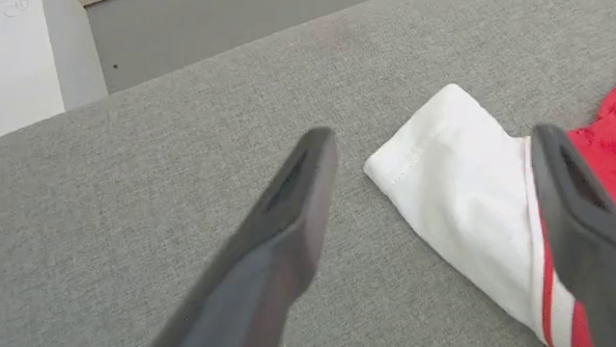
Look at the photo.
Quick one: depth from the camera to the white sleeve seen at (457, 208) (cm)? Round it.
21
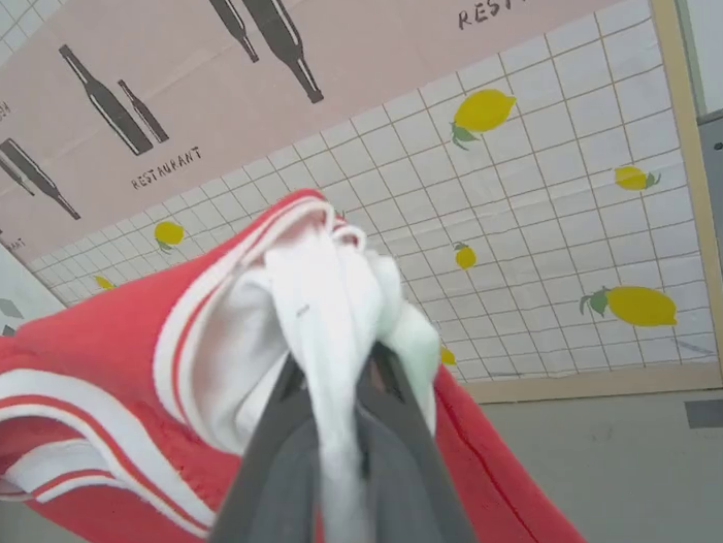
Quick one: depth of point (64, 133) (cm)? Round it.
83
